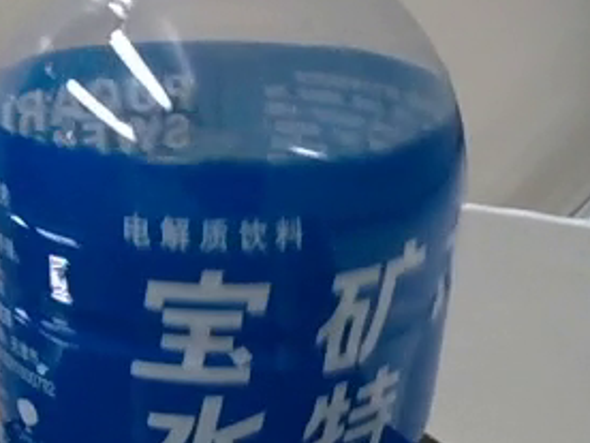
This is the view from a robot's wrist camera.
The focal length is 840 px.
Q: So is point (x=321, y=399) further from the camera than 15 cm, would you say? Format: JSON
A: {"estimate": false}
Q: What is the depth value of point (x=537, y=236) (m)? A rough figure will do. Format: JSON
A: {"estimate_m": 0.26}
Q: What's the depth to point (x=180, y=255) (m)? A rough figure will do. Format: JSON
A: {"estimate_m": 0.09}
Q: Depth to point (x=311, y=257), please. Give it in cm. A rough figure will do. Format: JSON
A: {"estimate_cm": 9}
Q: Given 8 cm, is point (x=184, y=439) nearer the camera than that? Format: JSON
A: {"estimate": false}
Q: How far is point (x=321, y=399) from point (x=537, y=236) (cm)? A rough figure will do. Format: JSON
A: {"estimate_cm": 18}
